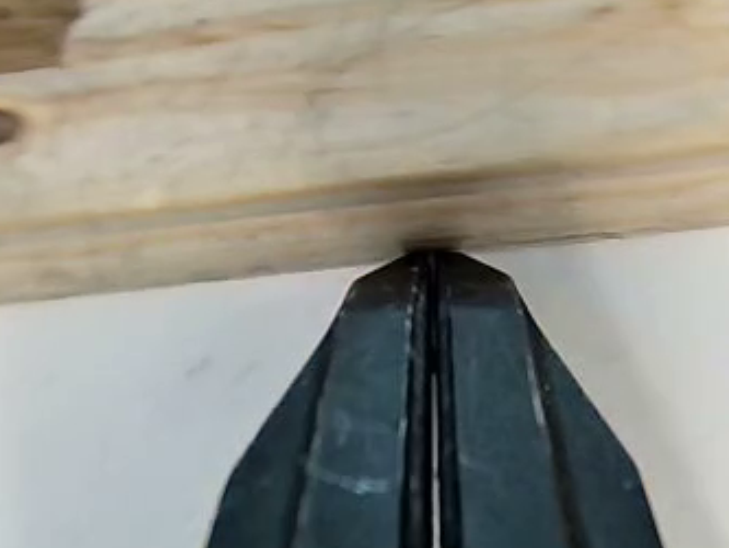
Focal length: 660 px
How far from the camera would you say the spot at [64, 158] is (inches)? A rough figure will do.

About 4 in

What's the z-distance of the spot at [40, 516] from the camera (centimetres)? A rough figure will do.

About 9 cm

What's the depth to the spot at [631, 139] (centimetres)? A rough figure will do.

About 9 cm

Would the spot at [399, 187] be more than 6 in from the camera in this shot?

No

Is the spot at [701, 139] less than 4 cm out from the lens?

No

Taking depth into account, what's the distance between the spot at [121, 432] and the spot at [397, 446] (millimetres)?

About 46 mm

